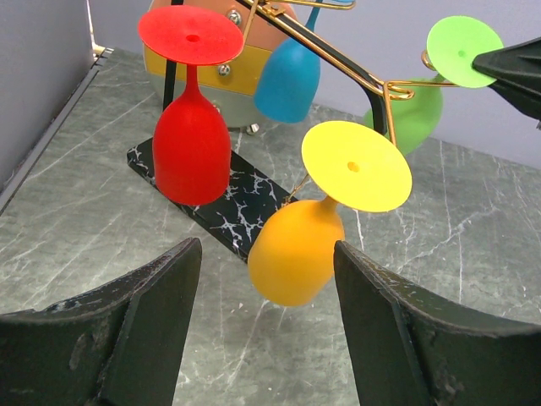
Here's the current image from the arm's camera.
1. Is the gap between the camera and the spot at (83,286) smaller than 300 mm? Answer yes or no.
no
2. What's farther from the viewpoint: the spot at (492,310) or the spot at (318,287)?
The spot at (492,310) sits farther back.
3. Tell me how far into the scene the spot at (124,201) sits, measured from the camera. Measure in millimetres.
Looks like 465 mm.
